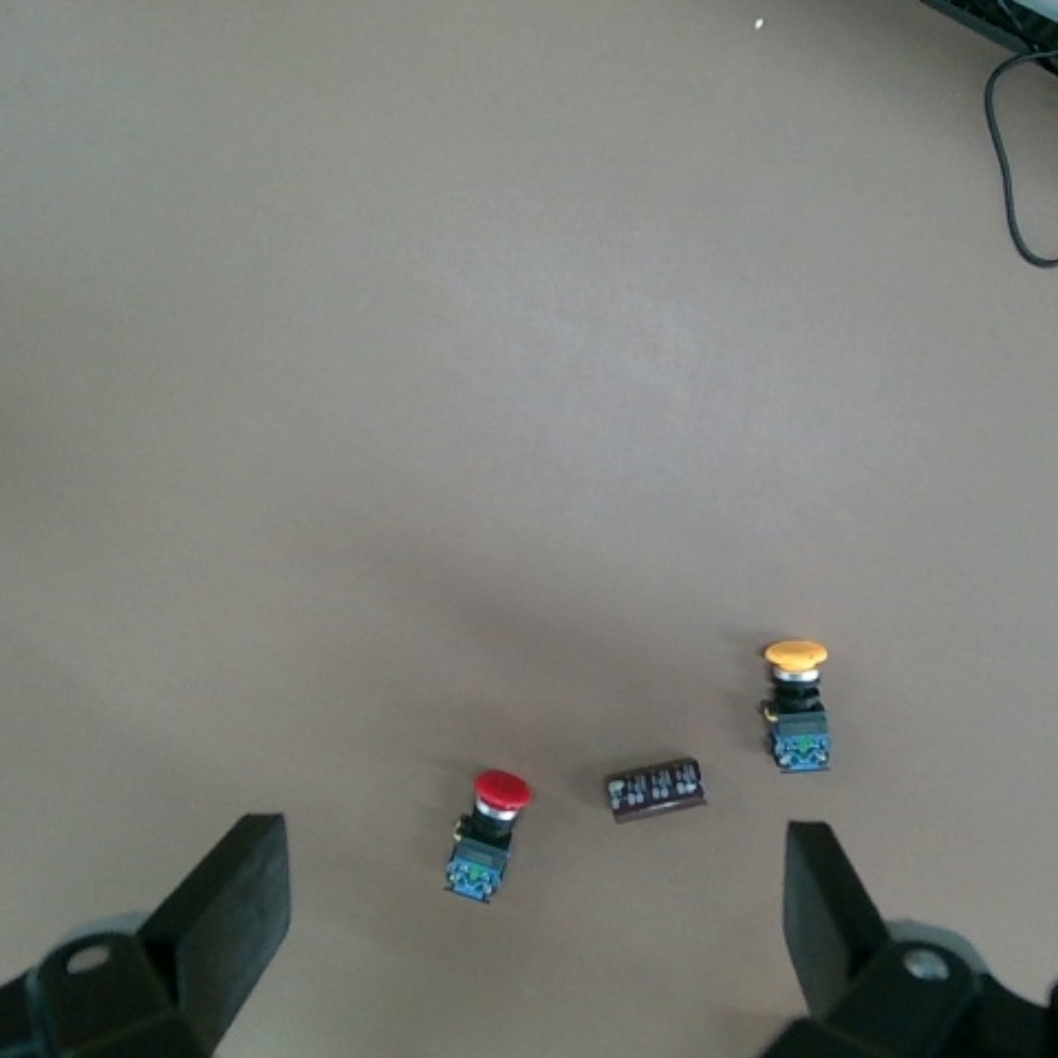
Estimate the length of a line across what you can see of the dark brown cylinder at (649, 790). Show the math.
Real size ≈ 6.1 cm
Opposite edges: (610, 799), (703, 779)
Size in pixels = √((703 - 610)² + (799 - 779)²) = 95 px
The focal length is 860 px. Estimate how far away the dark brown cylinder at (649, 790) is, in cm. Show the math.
Distance = focal length · real size / size in pixels = 860 · 6.1 / 95 = 55.2 cm
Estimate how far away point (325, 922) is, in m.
0.590
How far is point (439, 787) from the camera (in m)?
0.581
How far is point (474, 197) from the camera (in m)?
0.548
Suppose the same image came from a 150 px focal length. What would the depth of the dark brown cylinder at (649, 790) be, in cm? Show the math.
Distance = focal length · real size / size in pixels = 150 · 6.1 / 95 = 9.6 cm
